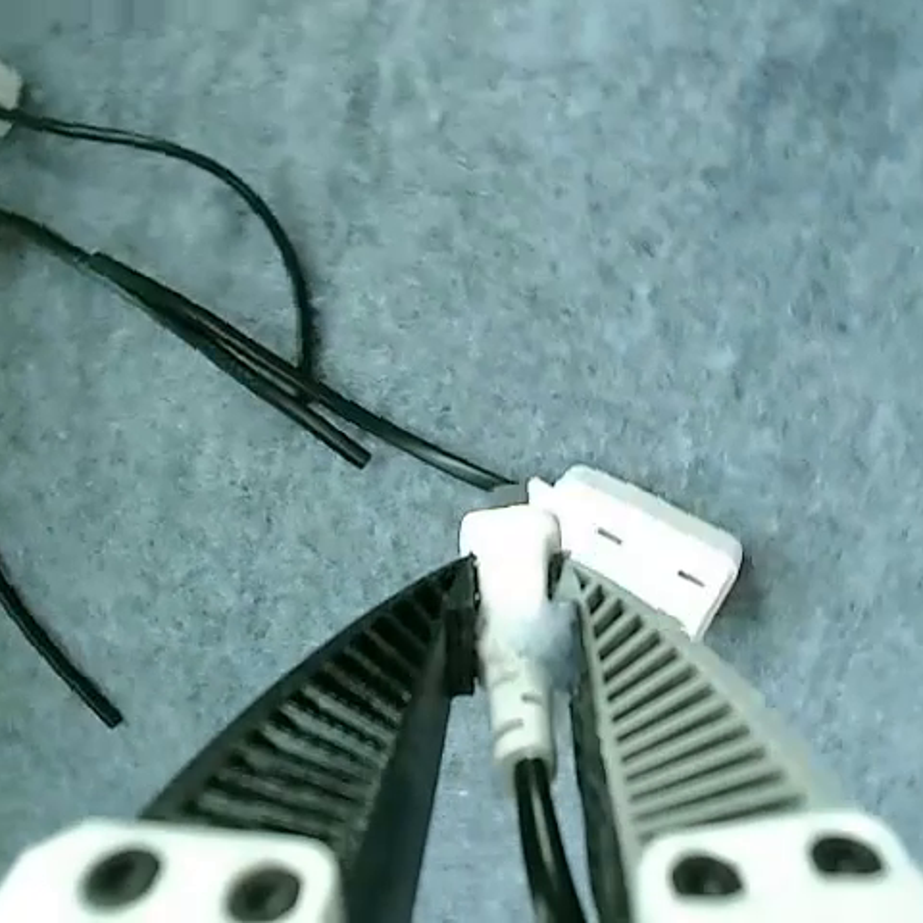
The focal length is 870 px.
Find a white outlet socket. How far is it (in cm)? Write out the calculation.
Location: (648, 548)
Opposite edges: (554, 483), (726, 596)
Size in pixels = √((726 - 554)² + (596 - 483)²) = 206 px
Actual size ≈ 4.9 cm
Distance = focal length · actual size / size in pixels = 870 · 4.9 / 206 = 20.7 cm
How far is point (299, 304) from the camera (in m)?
0.234
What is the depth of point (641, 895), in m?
0.072
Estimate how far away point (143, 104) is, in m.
0.235
